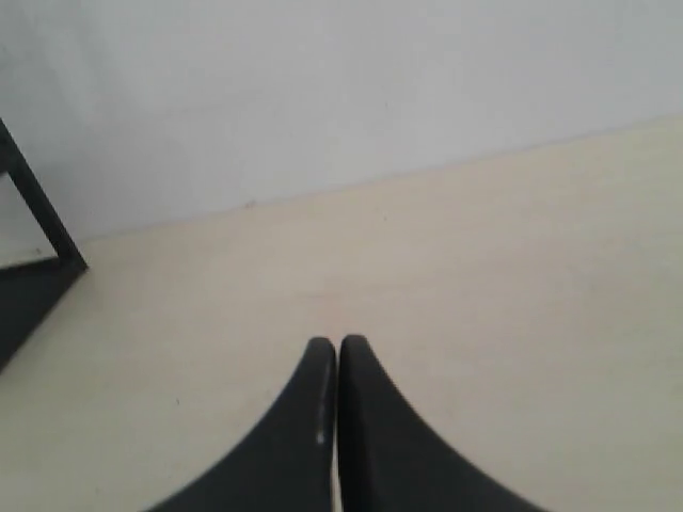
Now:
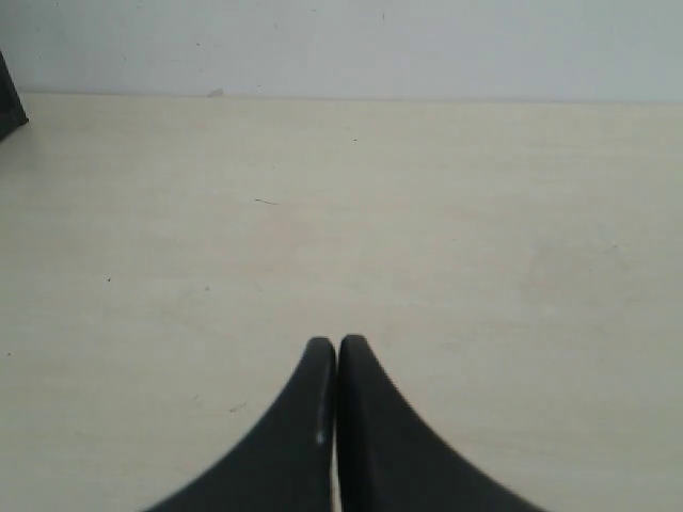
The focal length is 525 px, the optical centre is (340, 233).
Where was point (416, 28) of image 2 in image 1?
[416, 103]
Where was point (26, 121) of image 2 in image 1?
[86, 267]
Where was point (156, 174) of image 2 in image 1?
[206, 290]
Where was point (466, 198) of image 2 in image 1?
[500, 250]
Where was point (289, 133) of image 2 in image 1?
[320, 224]
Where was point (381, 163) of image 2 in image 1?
[411, 234]
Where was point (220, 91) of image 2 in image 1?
[252, 200]
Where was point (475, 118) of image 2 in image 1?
[493, 171]
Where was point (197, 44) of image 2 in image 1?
[224, 164]
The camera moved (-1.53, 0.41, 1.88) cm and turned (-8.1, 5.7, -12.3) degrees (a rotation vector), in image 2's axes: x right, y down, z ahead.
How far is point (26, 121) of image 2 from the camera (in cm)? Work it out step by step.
Match in image 1: (86, 267)
Lens distortion: small
Without the rotation = (86, 267) rotated by (8.1, -5.7, 12.3) degrees = (22, 129)
Parallax in y = 129 - 121 = 8 px, too small to triangulate
Depth by eye: about 61.2 cm
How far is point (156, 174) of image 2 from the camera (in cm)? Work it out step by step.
Match in image 1: (206, 290)
Lens distortion: small
Without the rotation = (206, 290) rotated by (8.1, -5.7, 12.3) degrees = (148, 180)
Parallax in x = 148 - 156 = -8 px, too small to triangulate
Depth by eye: about 50.9 cm
